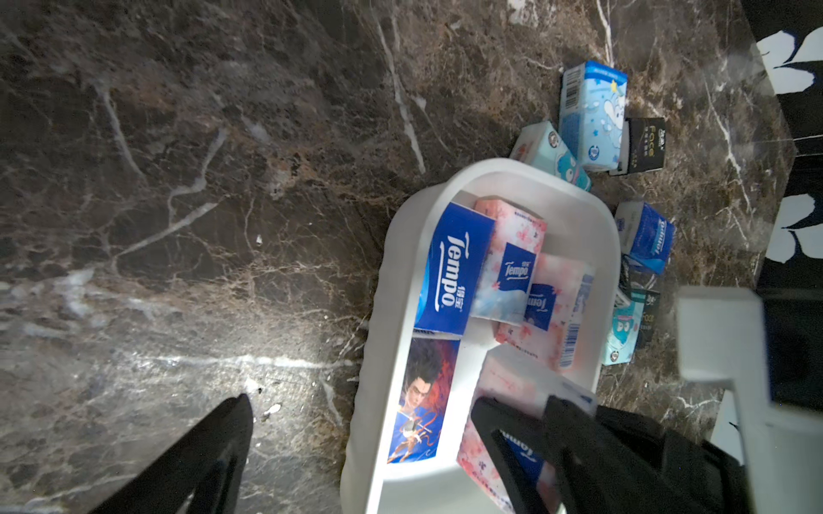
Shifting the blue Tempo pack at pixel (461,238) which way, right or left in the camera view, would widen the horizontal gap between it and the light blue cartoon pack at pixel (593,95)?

left

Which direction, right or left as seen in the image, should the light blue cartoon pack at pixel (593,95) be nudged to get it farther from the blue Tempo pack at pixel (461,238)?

right

